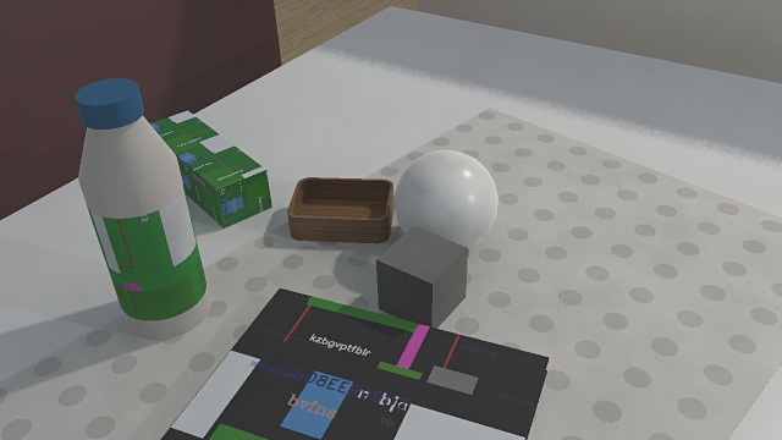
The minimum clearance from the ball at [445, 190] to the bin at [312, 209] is 0.007 metres.
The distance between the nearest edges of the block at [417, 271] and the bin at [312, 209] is 0.040 metres.
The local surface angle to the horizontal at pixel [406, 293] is 90°.
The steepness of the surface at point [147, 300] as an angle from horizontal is 90°.
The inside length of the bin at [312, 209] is 0.064 metres.
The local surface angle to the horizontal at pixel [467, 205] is 63°.
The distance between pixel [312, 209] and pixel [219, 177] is 0.068 metres.
